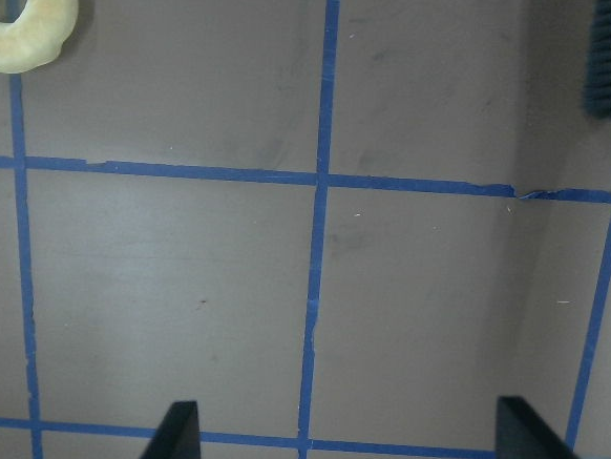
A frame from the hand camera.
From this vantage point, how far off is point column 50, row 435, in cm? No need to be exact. The depth is 45 centimeters.
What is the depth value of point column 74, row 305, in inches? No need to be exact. Approximately 17 inches.
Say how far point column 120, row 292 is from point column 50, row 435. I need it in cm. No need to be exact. Just about 16 centimeters.
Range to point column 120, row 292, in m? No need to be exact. Around 0.42 meters.
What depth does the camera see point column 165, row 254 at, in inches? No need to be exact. Somewhere near 16 inches.
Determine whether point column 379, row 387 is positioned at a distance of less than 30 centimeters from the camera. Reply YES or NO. NO.
